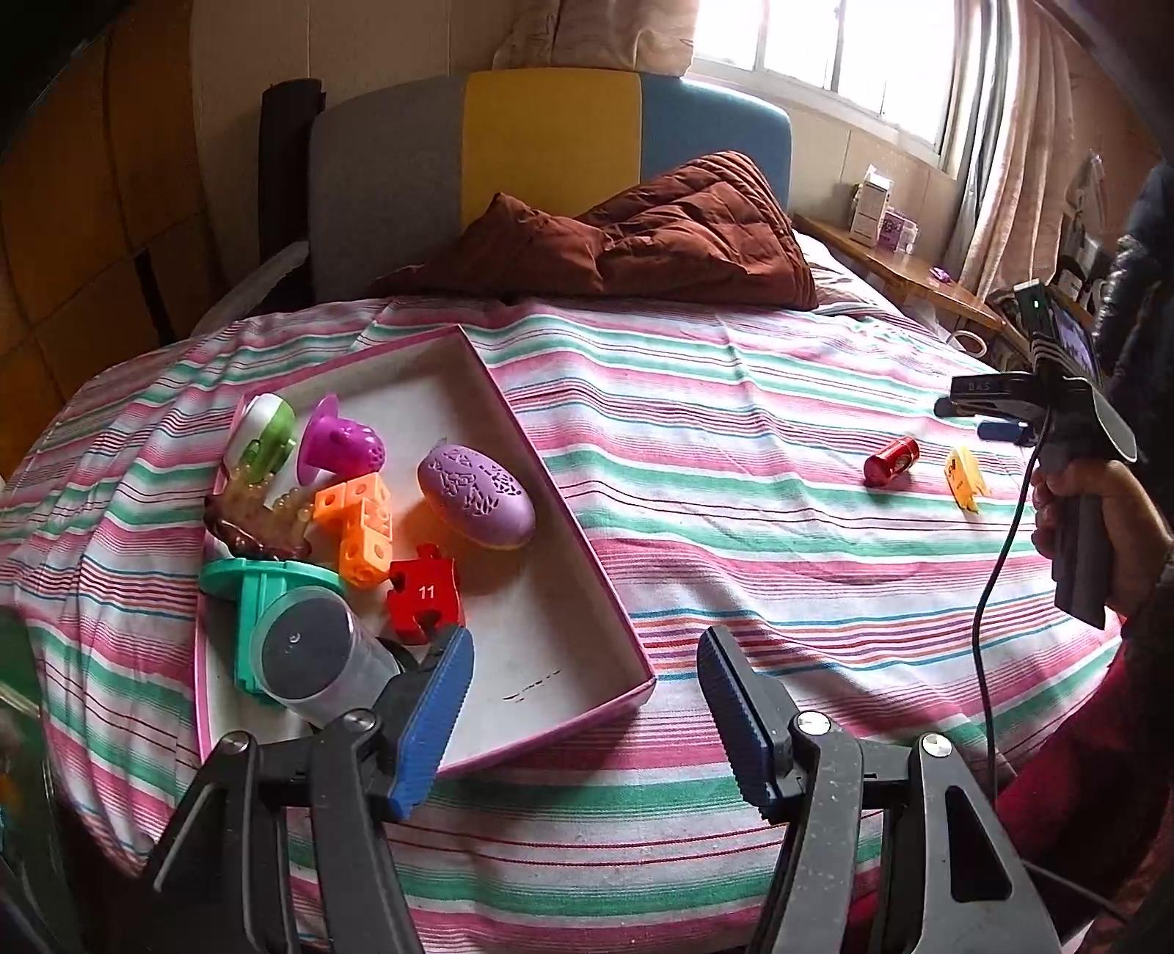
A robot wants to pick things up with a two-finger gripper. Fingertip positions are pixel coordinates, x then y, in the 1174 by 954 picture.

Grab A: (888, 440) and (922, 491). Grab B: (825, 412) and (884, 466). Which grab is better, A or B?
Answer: A

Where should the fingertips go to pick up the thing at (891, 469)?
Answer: [[873, 448], [909, 486]]

